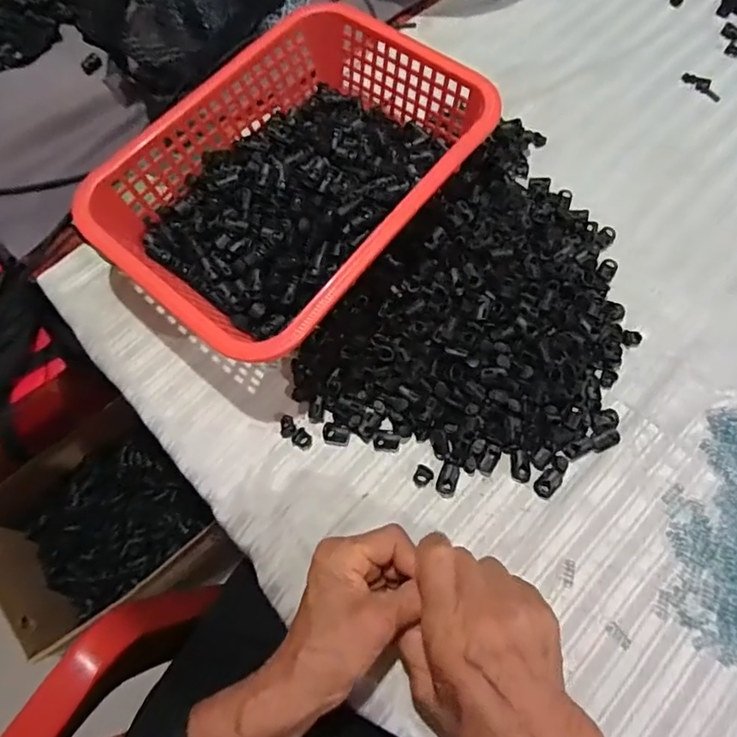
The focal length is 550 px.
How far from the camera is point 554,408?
407 mm

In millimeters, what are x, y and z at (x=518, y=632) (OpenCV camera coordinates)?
(79, 136, 296)

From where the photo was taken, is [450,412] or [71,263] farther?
[71,263]

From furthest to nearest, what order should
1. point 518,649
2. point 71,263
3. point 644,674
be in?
point 71,263, point 644,674, point 518,649

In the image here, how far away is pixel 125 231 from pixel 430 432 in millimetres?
284

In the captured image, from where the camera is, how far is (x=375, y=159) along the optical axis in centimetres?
46.6

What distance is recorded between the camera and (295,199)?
18.06 inches

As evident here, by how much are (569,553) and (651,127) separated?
0.408m

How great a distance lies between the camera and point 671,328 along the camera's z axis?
436mm

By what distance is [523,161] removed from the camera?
0.494m

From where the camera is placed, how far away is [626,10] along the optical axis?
1.846 feet

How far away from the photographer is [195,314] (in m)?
0.383

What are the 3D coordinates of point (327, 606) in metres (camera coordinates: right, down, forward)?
(-0.021, 0.129, 0.318)

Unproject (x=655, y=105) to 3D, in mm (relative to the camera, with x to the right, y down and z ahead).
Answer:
(288, -264, 515)

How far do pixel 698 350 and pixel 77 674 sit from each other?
1.687 feet

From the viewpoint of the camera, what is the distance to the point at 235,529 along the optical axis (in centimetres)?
40.5

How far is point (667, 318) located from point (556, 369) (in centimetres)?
11.6

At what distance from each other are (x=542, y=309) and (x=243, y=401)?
0.796 ft

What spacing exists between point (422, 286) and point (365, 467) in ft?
0.474

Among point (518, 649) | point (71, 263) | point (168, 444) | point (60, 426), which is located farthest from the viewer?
point (60, 426)

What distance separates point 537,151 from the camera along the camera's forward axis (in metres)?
0.501

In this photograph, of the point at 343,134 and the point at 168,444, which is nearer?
the point at 168,444

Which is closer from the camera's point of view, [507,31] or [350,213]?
[350,213]
